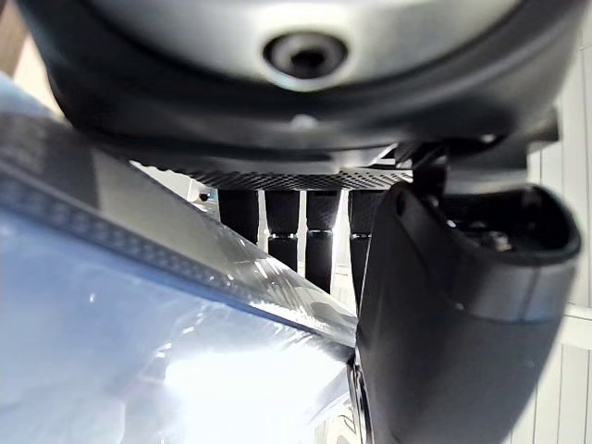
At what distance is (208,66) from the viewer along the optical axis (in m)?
0.04

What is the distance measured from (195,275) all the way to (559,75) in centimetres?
6.6

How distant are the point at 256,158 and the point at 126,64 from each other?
0.02 metres

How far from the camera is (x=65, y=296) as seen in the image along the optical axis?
3.8 cm

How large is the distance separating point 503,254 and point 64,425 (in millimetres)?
77

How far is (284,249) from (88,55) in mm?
109

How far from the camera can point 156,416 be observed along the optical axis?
0.204 ft

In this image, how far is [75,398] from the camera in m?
0.05

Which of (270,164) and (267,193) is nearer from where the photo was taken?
(270,164)

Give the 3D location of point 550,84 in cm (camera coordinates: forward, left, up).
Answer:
(4.2, -3.7, 2.4)

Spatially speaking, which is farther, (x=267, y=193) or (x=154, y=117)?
(x=267, y=193)

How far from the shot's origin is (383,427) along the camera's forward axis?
0.07 meters

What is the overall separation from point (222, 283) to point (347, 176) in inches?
2.08

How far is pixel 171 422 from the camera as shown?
0.07m

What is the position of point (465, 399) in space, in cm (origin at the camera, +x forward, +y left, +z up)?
(5.1, -2.9, -2.9)

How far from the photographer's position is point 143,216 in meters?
0.05

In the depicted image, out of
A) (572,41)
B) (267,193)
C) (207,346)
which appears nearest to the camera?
(572,41)

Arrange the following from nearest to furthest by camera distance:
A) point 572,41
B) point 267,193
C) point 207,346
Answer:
point 572,41, point 207,346, point 267,193

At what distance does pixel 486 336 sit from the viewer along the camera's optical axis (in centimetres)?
4.5

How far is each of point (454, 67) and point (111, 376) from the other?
0.07 meters

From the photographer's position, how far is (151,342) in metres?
0.05

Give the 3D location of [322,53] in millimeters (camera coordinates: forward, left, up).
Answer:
(39, -2, 26)
